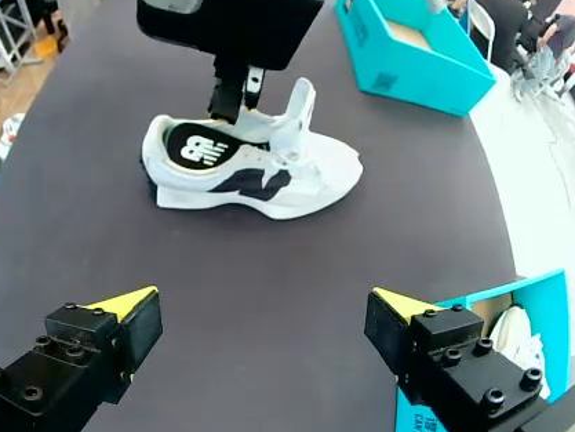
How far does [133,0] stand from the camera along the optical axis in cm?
50.8

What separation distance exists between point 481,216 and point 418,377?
54.6 centimetres

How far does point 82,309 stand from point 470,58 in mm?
794

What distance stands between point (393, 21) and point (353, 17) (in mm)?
260

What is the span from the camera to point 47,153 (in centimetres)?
33.8

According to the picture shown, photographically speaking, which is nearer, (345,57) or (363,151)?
(363,151)

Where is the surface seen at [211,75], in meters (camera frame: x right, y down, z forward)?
(-0.133, -0.249, 0.461)

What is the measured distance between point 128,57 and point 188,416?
0.603 m

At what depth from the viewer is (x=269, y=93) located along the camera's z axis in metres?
0.472

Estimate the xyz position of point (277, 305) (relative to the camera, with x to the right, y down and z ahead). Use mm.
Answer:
(-11, 112, 352)

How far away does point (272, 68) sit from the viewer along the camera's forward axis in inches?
6.79

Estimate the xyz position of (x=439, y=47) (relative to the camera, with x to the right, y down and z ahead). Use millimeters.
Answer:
(441, -456, 636)

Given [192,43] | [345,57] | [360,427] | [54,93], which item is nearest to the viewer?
[192,43]

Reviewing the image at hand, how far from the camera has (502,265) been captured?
461mm

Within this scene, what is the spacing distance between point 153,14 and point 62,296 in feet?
1.141

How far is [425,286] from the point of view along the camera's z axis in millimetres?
407

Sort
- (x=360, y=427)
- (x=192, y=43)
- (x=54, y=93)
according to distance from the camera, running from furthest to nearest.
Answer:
(x=54, y=93) > (x=360, y=427) > (x=192, y=43)

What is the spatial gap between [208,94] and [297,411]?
49.3 centimetres

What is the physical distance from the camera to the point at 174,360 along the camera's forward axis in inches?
11.72

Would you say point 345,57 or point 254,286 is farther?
point 345,57

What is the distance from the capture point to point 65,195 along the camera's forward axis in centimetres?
32.8

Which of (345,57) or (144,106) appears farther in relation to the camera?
(345,57)

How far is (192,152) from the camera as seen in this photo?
12.40 inches
